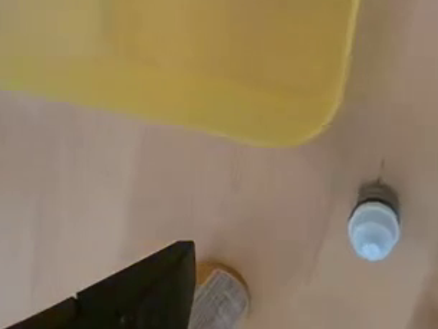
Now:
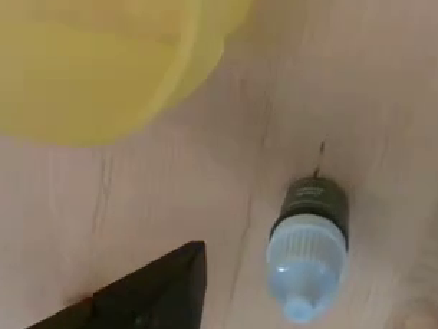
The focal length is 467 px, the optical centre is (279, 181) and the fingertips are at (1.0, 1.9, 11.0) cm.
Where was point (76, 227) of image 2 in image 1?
[210, 207]
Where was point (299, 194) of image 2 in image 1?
[367, 192]
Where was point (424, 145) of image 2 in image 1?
out of view
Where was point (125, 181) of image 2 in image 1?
[250, 178]
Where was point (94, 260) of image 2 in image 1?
[219, 231]
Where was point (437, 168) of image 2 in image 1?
out of view
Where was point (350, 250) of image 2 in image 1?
[399, 233]
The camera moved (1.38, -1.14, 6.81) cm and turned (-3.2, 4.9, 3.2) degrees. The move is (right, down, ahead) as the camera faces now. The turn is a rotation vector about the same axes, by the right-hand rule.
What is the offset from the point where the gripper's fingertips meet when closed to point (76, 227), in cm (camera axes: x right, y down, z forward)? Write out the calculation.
Same point in image 1: (210, 207)
Lens distortion: small
Without the rotation = (210, 207) rotated by (3.2, -4.9, -3.2) degrees = (170, 186)
Parallax in x = 170 − 76 = 94 px
Pixels from centre = 170 − 279 = -109 px
Depth = (focal length × move right − pixels from centre × move ahead) / parallax = (467 × 1.38 − (-109) × 6.81) / 94 = (644.46 − (-742.29)) / 94 = 1386.75 / 94 = 14.8 cm
Right of the camera = (x − centre x) × depth / focal length = (76 − 279) × 14.8 / 467 = -6.4 cm
Down from the camera = (y − centre y) × depth / focal length = (227 − 181) × 14.8 / 467 = 1.5 cm
Offset = (right, down, depth) − fingertips = (-6.4, 1.5, 14.8) − (1.0, 1.9, 11.0) = (-7.4, -0.4, 3.8) cm
Between the fingers? no
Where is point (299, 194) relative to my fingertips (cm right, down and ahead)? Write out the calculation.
Same point in image 1: (367, 192)
Lens distortion: small
Without the rotation = (367, 192) rotated by (3.2, -4.9, -3.2) degrees = (326, 162)
Parallax in y = 162 − 194 = -32 px
Pixels from centre = 162 − 181 = -19 px
Depth = (focal length × move down − pixels from centre × move ahead) / parallax = (467 × (-1.14) − (-19) × 6.81) / (-32) = (-532.38 − (-129.39)) / (-32) = -402.99 / (-32) = 12.6 cm
Right of the camera = (x − centre x) × depth / focal length = (299 − 279) × 12.6 / 467 = 0.5 cm
Down from the camera = (y − centre y) × depth / focal length = (194 − 181) × 12.6 / 467 = 0.4 cm
Offset = (right, down, depth) − fingertips = (0.5, 0.4, 12.6) − (1.0, 1.9, 11.0) = (-0.5, -1.5, 1.6) cm
Between the fingers? no
